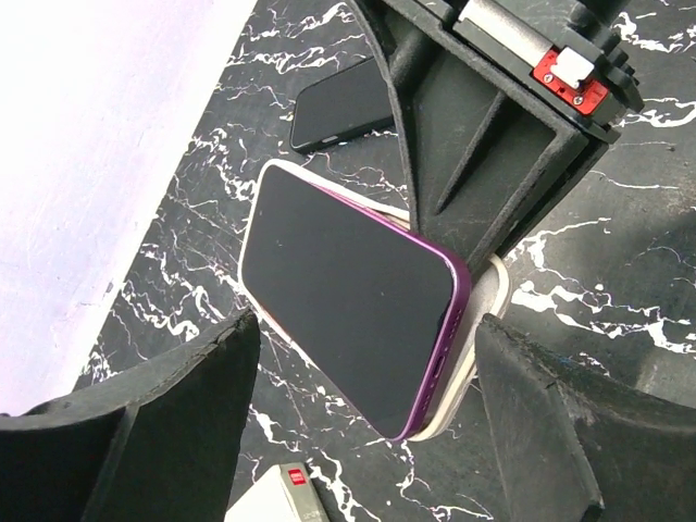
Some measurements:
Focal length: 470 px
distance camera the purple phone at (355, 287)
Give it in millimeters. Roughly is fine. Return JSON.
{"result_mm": 183}
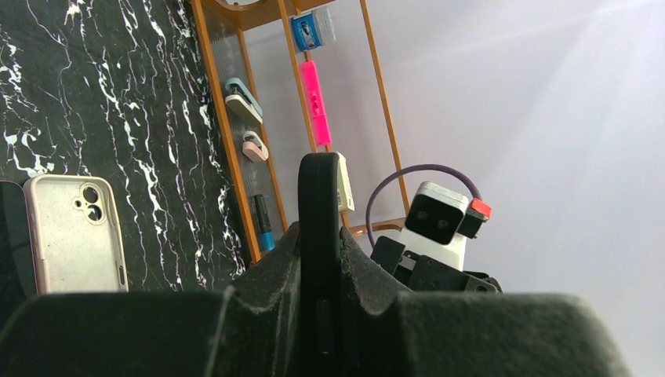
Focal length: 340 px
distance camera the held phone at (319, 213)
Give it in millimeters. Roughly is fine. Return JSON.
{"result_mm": 104}
